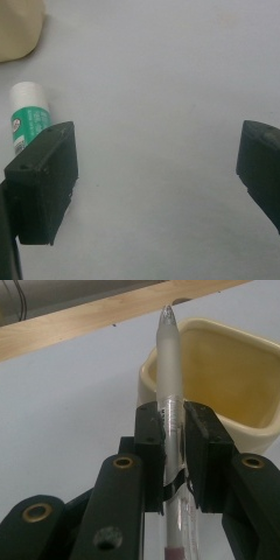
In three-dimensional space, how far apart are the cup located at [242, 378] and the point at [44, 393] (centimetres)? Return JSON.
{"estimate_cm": 19.6}

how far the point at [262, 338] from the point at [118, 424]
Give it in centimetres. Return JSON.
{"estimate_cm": 14.6}

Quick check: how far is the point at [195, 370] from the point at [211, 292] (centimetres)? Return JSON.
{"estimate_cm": 34.4}

